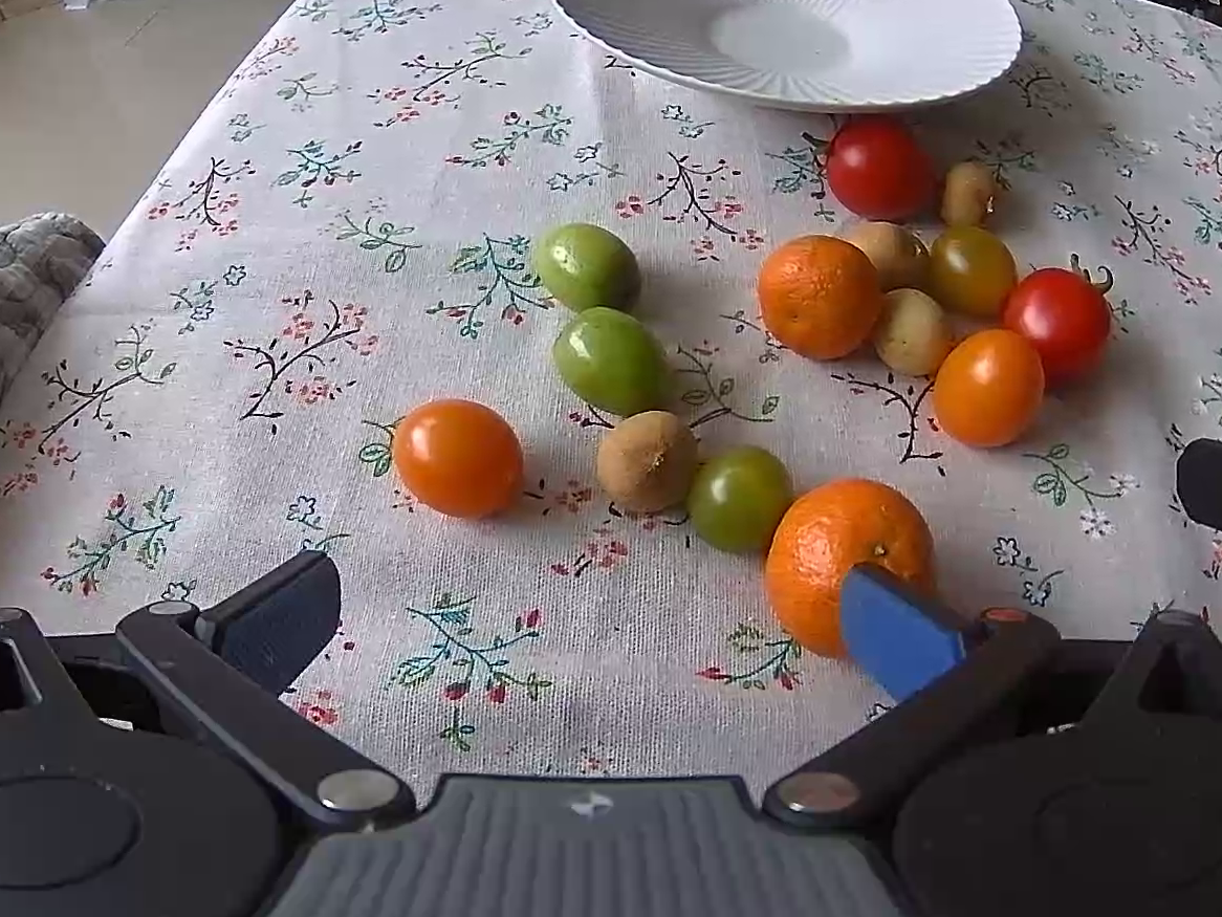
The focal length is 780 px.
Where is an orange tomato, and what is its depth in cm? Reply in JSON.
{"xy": [453, 450], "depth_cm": 19.5}
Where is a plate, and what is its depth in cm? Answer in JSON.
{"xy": [772, 0], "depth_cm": 34.9}
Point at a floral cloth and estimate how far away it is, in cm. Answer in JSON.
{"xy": [325, 265], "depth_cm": 26.5}
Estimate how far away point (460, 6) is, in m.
0.375
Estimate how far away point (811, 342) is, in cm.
22.2
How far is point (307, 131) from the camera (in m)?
0.318
